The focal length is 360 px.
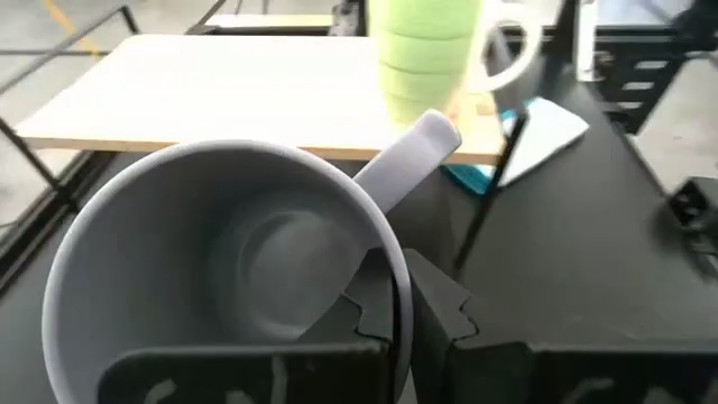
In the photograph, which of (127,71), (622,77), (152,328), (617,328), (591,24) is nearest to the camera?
(152,328)

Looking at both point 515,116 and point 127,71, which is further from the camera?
point 127,71

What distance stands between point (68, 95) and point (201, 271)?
0.314m

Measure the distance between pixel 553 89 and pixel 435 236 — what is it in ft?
1.225

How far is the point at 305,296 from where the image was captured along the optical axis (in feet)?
0.507

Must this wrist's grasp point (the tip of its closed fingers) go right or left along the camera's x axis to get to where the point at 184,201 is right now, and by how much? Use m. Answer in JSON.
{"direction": "left", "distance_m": 0.067}

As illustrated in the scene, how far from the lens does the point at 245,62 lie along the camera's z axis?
0.369 meters

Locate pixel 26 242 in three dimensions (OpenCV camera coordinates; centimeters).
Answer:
(-37.3, 4.1, 39.9)

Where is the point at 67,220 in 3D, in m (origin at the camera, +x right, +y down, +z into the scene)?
(-0.344, 0.017, 0.419)

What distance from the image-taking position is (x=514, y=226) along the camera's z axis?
406 millimetres

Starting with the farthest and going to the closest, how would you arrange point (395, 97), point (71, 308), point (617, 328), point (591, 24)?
point (591, 24) > point (617, 328) > point (395, 97) > point (71, 308)

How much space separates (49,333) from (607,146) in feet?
1.923

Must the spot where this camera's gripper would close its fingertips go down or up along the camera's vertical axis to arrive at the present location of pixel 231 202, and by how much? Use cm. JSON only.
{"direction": "up", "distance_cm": 2.0}

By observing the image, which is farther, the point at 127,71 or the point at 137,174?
the point at 127,71

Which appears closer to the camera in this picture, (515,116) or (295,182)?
(295,182)

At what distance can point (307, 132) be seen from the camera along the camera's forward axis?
289 mm

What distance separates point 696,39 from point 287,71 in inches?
30.18

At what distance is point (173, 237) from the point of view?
12.4cm

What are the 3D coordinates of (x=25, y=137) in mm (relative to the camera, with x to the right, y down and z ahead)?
(-274, -55, 292)

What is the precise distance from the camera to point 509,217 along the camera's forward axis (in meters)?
0.415

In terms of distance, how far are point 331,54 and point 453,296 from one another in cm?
34.6

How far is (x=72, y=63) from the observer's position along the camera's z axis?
8.093 feet

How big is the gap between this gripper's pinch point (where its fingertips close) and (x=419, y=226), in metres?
0.305

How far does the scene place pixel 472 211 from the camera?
1.385ft

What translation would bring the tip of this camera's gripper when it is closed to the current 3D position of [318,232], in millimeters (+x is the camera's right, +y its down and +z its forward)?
(-28, -8, 40)

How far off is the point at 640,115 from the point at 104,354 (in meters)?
0.959

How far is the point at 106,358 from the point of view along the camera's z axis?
0.099 meters
